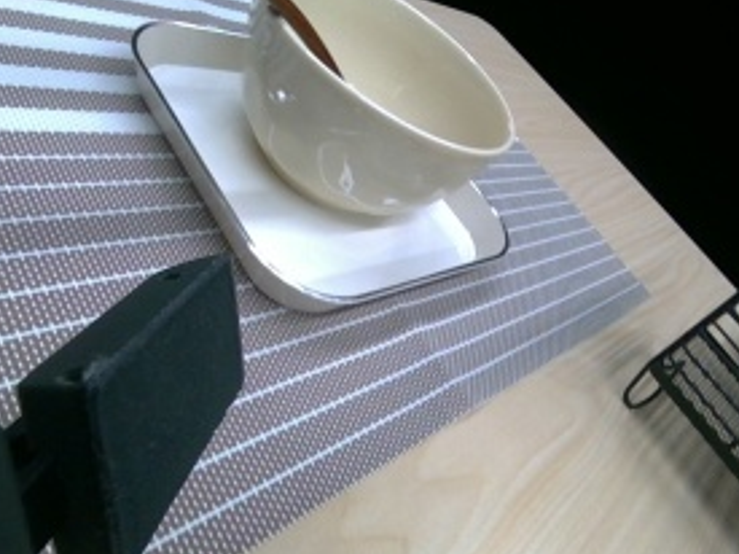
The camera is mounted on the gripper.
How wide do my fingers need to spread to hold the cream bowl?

Best guess: 104 millimetres.

